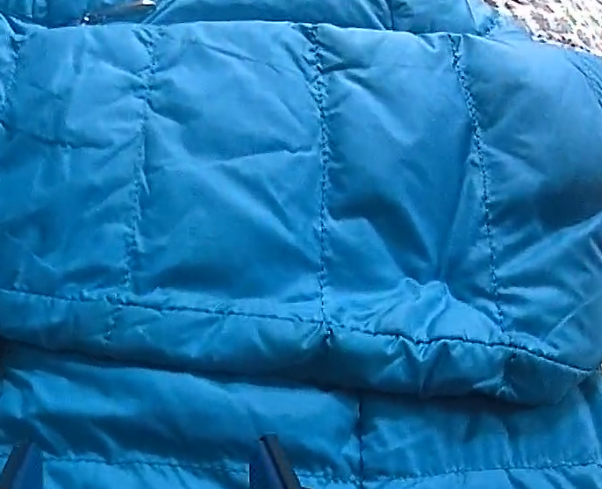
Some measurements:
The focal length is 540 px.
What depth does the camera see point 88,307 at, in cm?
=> ~15.0 cm.
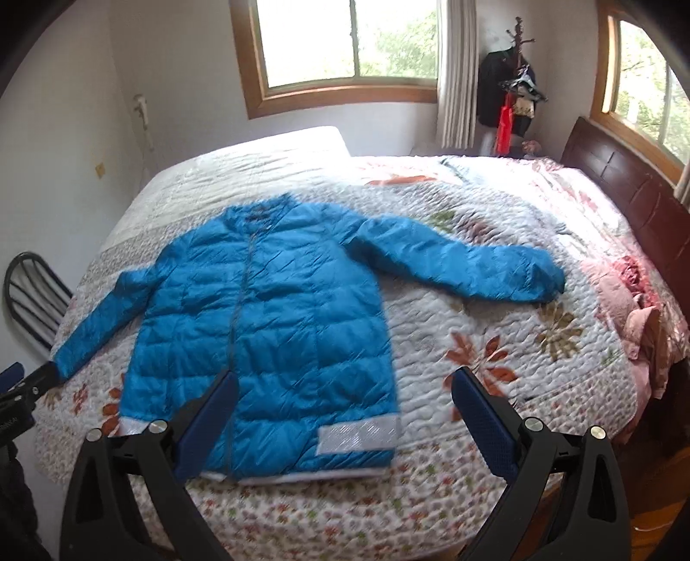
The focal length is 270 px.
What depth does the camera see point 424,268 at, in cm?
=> ~37.4 cm.
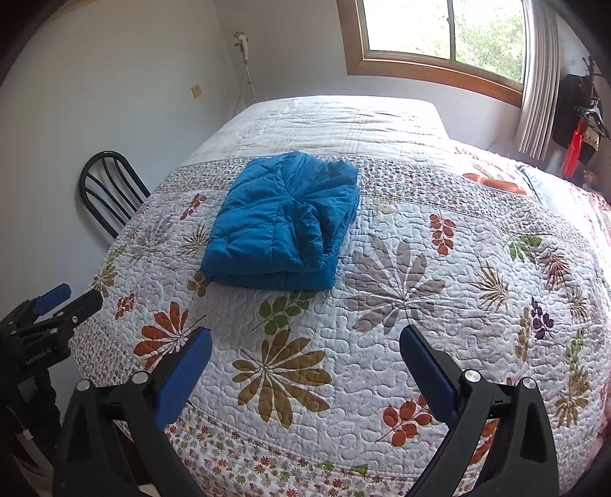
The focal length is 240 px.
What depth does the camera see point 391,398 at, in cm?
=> ~24.6 cm.
